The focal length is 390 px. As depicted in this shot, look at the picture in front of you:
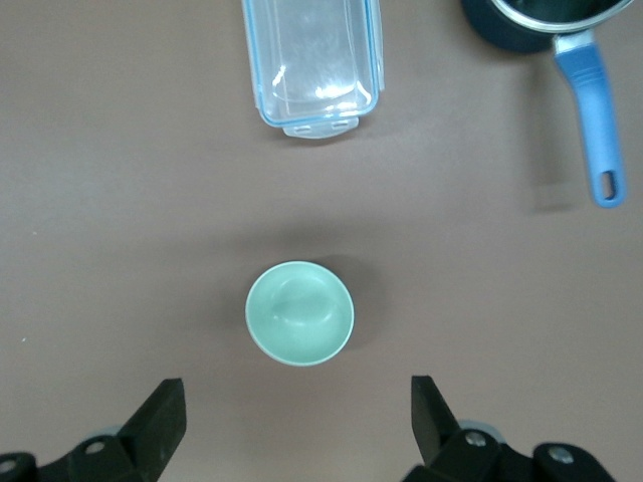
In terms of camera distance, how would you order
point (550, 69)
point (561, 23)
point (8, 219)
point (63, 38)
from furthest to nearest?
1. point (8, 219)
2. point (63, 38)
3. point (550, 69)
4. point (561, 23)

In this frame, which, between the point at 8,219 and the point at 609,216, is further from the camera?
the point at 8,219

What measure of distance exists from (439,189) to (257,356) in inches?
13.24

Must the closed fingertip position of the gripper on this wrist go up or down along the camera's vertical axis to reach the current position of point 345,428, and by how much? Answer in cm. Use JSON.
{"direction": "down", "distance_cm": 20.6}

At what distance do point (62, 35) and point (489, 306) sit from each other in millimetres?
658

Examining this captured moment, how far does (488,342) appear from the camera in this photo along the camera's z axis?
0.51m

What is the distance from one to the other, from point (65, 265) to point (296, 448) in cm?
42.7

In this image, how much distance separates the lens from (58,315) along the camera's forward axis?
1.868ft

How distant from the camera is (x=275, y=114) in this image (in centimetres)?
42.6

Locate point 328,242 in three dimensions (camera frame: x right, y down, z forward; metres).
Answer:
(0.005, 0.000, 0.512)

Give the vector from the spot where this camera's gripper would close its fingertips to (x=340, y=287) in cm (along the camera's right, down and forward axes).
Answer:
(3.1, -0.3, 32.2)

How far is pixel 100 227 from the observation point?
0.54m

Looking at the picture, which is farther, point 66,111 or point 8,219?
point 8,219

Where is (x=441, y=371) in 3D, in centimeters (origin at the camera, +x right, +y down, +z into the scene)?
(15.9, 17.4, 52.4)

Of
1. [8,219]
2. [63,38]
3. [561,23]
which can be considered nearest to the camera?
[561,23]

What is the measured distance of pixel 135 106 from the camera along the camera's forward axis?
0.51 meters

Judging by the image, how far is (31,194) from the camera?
1.779ft

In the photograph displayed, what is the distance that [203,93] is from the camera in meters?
0.49

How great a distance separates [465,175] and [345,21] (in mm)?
226

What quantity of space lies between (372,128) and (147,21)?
0.32m

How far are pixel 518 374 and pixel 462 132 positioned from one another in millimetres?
326

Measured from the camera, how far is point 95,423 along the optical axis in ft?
1.95

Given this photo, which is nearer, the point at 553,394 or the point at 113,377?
the point at 553,394

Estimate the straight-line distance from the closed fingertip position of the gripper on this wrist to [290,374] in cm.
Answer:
40.7

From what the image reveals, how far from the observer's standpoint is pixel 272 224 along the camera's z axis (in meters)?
0.52

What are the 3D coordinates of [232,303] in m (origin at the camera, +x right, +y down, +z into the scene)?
(-0.127, 0.085, 0.540)

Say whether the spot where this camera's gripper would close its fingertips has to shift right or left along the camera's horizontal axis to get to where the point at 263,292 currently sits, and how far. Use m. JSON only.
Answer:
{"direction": "left", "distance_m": 0.067}
